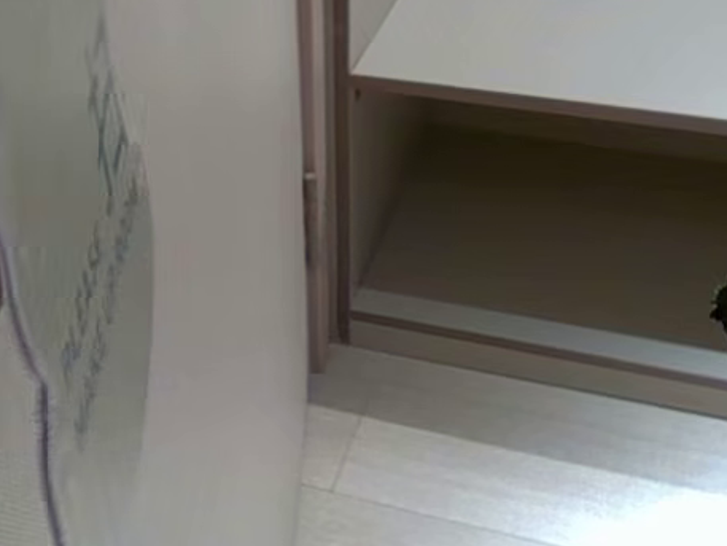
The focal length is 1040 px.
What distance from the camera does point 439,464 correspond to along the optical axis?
4.091 ft

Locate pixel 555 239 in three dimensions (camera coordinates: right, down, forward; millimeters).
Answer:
(256, -45, 1466)

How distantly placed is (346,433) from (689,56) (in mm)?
580

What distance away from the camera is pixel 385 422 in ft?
4.245

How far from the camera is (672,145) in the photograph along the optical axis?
162.8 cm

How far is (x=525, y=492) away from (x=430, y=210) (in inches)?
17.58

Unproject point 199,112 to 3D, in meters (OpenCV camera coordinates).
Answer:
(-0.097, -0.093, 0.599)

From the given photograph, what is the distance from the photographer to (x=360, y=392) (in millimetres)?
1330

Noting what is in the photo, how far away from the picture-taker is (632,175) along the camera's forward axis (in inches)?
62.72

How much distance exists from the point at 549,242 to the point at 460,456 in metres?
0.356

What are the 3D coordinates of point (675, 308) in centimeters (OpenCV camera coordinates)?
(39.0, 4.6, 137.3)

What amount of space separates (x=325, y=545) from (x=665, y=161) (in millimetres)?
829

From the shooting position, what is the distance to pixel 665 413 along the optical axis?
132.5 centimetres

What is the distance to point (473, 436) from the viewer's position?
1281 mm

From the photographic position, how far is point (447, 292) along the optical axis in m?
1.362

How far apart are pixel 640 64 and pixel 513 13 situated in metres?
0.179

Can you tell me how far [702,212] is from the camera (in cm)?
153.5
